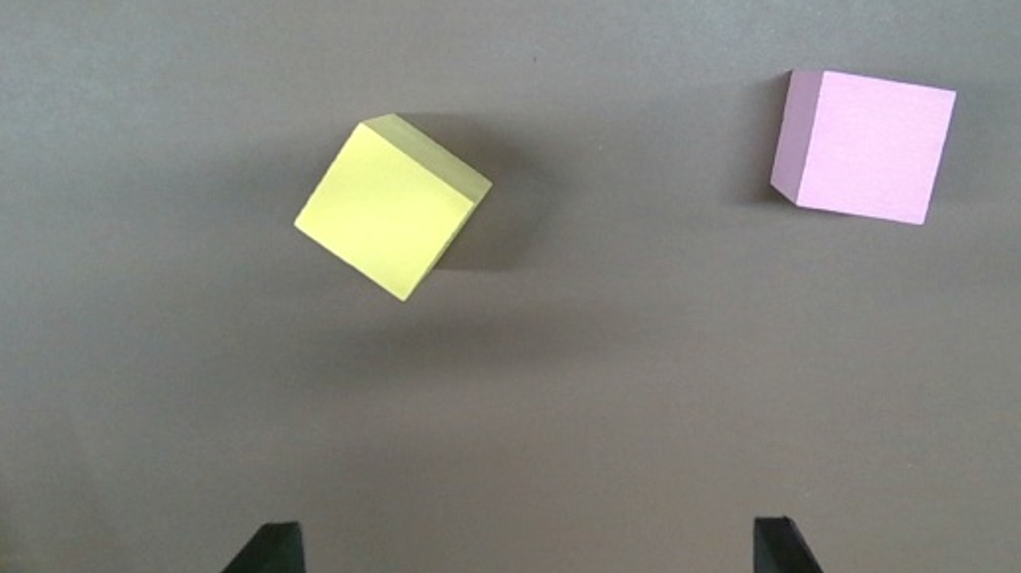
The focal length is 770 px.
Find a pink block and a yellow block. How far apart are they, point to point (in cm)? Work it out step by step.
Pink block: pixel (860, 138), depth ~ 33.3 cm
Yellow block: pixel (395, 197), depth ~ 34.9 cm
Gap in the image plane ~ 20.8 cm
Depth gap = 34.9 - 33.3 = 1.6 cm
Total distance = sqrt(gap in the image plane**2 + depth gap**2) = sqrt(20.8**2 + 1.6**2) = 20.9 cm
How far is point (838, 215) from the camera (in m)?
0.403
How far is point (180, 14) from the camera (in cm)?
39.0
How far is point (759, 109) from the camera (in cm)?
39.2
